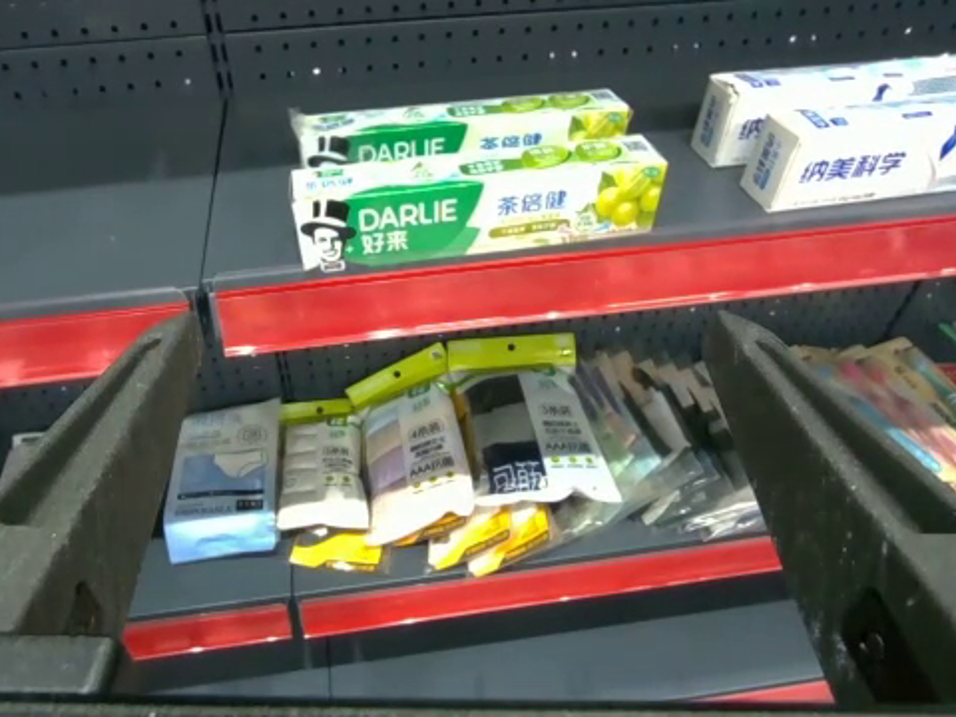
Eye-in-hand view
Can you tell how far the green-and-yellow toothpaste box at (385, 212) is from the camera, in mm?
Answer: It's roughly 382 millimeters from the lens.
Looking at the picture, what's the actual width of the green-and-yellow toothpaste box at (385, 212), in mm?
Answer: My estimate is 59 millimeters.
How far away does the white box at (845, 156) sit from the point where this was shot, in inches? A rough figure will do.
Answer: I'd say 16 inches.
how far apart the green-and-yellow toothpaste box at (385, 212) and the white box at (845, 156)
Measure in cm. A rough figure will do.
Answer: The distance is about 29 centimeters.
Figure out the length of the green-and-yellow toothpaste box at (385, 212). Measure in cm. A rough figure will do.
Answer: I make the green-and-yellow toothpaste box at (385, 212) about 22 centimeters.
